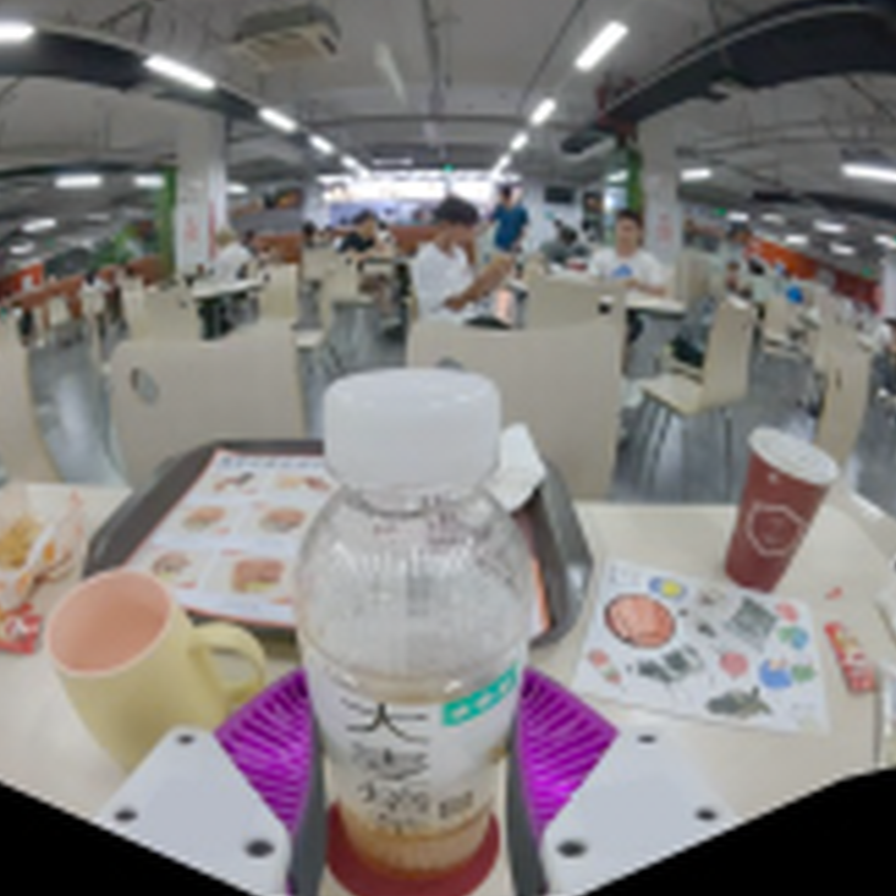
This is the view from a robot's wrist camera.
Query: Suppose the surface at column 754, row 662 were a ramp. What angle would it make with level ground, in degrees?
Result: ~2°
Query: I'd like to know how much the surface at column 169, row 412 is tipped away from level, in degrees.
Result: ~74°
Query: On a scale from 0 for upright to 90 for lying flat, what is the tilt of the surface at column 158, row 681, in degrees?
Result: ~8°
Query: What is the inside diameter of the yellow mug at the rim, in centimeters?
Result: ~8.0 centimetres
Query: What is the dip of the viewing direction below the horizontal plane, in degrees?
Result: ~26°
